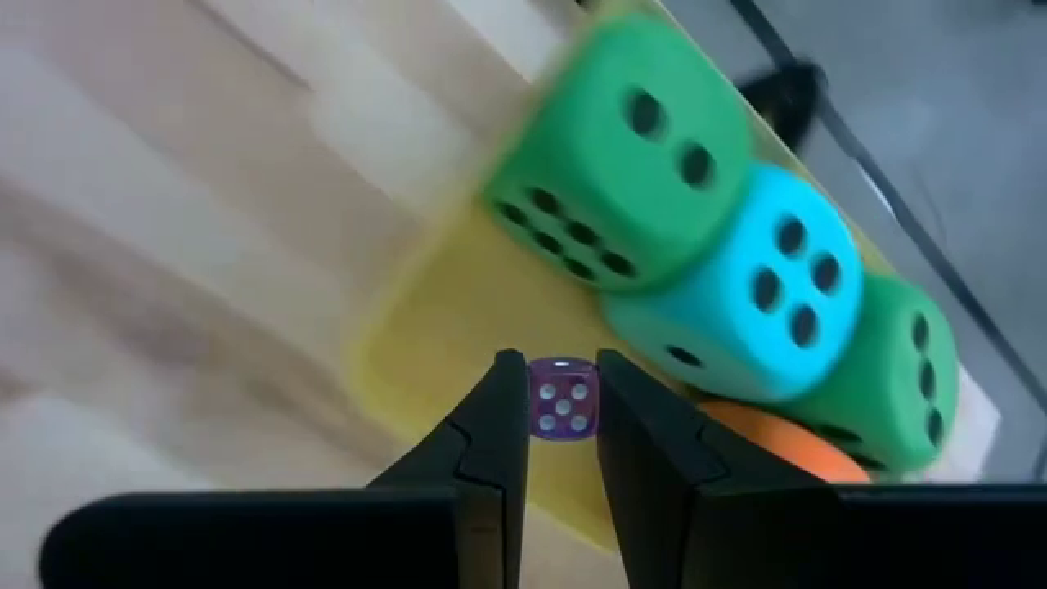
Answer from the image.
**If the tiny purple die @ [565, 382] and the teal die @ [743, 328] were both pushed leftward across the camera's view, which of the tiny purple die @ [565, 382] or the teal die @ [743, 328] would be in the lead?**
The tiny purple die.

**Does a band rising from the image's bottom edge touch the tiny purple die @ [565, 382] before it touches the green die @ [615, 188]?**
Yes.

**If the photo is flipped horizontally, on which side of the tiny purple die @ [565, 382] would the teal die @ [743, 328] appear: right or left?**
Left.

